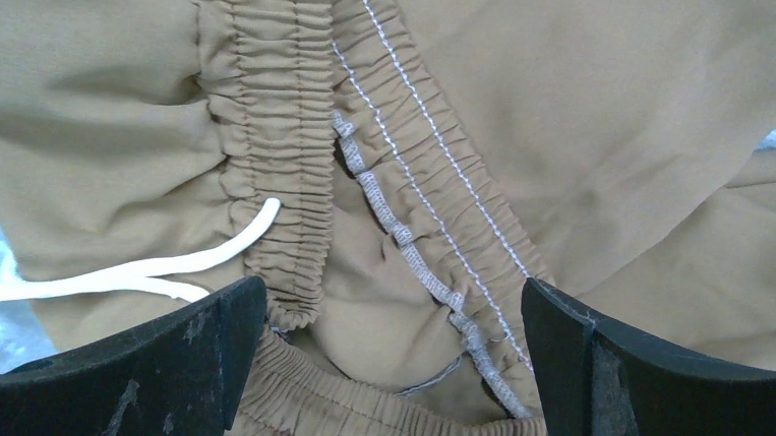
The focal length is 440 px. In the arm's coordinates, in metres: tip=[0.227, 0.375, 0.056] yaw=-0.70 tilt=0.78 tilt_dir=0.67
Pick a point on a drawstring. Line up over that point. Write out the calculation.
Drawstring: pixel (130, 275)
Spot straight below the gripper: (384, 276)
Offset right in the image ≈ -0.088 m
Offset up in the image ≈ 0.005 m
Image right, in the arm's axes = (cos(yaw), sin(yaw)) = (cos(-0.70), sin(-0.70)) = (0.765, -0.644)
Image up, in the arm's axes = (-sin(yaw), cos(yaw)) = (0.644, 0.765)
Move = offset right · image right + offset up · image up = -0.088 · (0.765, -0.644) + 0.005 · (0.644, 0.765) = (-0.064, 0.060) m
Goal = tip + move = (0.227, 0.375) + (-0.064, 0.060) = (0.163, 0.435) m
Length of the move = √((-0.064)² + 0.060²) = 0.088 m
Lined up before moving (within 0.02 m)? 0.088 ≥ 0.02, so no
